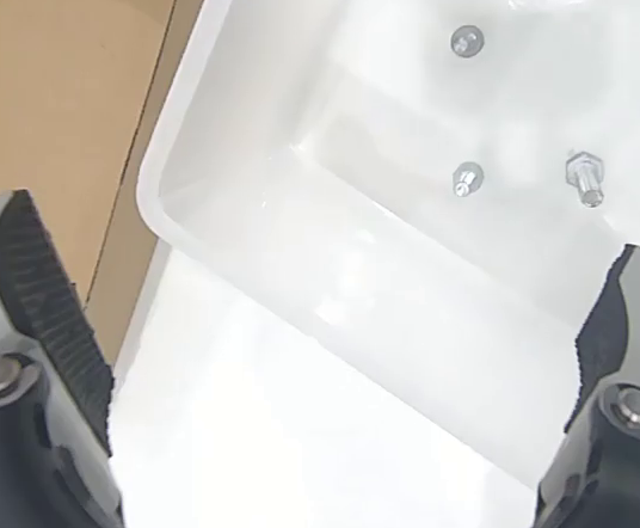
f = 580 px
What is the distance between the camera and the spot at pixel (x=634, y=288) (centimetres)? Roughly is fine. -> 11
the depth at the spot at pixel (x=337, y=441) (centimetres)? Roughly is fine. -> 34
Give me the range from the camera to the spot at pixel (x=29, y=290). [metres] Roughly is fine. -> 0.09
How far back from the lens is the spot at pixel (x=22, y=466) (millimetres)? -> 69
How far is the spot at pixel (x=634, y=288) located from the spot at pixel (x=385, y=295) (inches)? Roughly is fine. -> 5
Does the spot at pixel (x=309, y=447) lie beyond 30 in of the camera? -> nope
